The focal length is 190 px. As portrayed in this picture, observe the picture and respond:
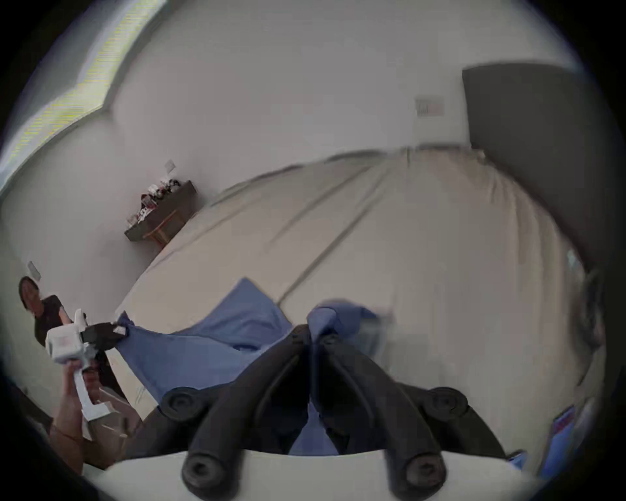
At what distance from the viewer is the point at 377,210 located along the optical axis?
0.533 metres

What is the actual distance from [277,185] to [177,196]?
1.082 m

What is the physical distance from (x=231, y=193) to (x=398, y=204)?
1.147 metres

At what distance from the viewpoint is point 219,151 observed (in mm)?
1212

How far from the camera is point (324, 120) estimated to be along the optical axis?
94.5 cm

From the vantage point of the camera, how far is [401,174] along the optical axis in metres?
0.669

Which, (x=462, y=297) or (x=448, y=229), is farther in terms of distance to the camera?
(x=448, y=229)

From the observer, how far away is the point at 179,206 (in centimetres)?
137.6

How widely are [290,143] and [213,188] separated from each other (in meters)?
0.875

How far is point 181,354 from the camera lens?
33.0cm

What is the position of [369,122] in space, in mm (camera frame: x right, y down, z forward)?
(336, -754, 891)

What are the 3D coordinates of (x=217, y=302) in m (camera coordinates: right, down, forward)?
(-0.263, 0.142, 0.455)

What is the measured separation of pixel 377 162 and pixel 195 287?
0.971 m

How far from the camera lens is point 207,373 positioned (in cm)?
28.6

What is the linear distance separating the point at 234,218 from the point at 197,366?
69.5cm

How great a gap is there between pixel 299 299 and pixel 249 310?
0.122m

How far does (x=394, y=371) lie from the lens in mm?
228

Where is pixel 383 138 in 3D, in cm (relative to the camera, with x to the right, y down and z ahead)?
(42.9, -68.0, 93.3)

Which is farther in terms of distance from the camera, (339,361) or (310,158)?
(310,158)

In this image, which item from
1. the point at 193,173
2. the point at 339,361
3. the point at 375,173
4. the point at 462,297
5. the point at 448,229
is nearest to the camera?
the point at 339,361

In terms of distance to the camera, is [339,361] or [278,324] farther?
[278,324]

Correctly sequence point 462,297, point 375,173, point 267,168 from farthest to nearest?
point 267,168 > point 375,173 > point 462,297

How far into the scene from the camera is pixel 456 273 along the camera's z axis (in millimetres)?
301
